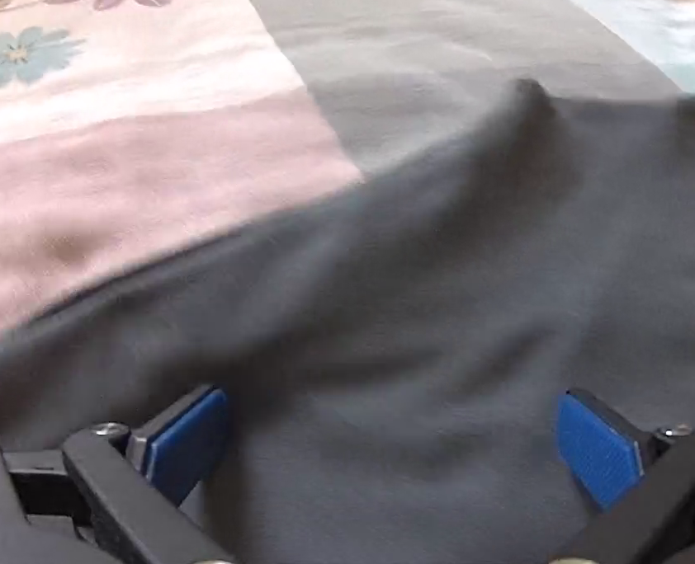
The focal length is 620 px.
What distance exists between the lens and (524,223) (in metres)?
0.218

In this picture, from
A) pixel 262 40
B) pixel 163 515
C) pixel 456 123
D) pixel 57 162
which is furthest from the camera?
pixel 262 40

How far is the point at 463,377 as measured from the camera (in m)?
0.168

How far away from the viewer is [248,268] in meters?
0.179

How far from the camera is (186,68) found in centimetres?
27.7

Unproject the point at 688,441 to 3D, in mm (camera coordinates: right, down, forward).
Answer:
(56, 27, 89)

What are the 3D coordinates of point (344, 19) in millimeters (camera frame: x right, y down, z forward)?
(-3, -149, 328)

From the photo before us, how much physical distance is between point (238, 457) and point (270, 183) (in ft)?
0.377

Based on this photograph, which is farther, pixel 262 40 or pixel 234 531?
pixel 262 40

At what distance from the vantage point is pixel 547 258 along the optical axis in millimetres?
207

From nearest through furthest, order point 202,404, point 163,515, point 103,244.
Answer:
1. point 163,515
2. point 202,404
3. point 103,244

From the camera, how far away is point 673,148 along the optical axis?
10.73 inches

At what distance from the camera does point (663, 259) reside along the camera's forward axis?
0.218 metres

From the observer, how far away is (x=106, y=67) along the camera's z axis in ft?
0.892

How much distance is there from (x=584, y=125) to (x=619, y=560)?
0.250 metres

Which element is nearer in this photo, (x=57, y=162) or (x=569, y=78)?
(x=57, y=162)

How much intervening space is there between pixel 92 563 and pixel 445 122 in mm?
243

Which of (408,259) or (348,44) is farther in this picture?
(348,44)

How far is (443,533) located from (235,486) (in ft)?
0.165

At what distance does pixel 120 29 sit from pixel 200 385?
0.785 feet

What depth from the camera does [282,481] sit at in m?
0.142

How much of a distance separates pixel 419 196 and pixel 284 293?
0.212ft

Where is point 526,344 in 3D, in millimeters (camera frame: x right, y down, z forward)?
(53, 19, 179)
